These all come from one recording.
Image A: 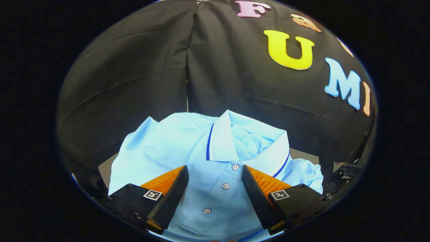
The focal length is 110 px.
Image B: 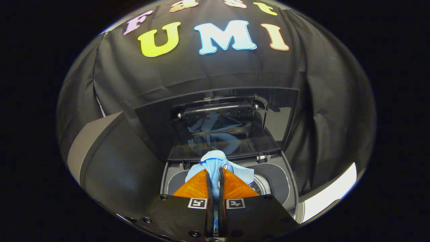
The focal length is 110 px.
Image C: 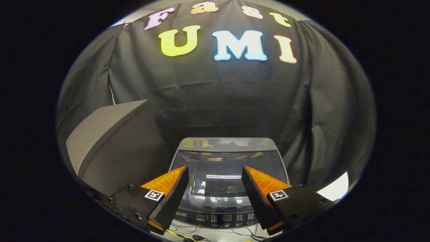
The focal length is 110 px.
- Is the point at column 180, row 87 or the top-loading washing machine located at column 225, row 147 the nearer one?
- the top-loading washing machine located at column 225, row 147
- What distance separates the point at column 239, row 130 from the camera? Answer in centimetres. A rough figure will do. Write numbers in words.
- eighty-six centimetres
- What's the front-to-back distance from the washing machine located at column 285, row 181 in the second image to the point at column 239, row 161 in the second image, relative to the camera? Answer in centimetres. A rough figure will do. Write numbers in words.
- ten centimetres
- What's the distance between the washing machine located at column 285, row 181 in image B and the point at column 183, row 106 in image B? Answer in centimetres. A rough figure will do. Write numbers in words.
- thirty-three centimetres
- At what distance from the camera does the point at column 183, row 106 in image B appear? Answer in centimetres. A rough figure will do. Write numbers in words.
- nineteen centimetres
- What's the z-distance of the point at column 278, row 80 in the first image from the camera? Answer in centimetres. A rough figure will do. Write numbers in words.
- fifty-one centimetres
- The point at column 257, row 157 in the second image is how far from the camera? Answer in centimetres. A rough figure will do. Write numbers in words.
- twenty-nine centimetres
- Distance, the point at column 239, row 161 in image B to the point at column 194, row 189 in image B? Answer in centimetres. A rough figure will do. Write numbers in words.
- twenty-four centimetres
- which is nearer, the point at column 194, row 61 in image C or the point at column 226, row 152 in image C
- the point at column 226, row 152 in image C
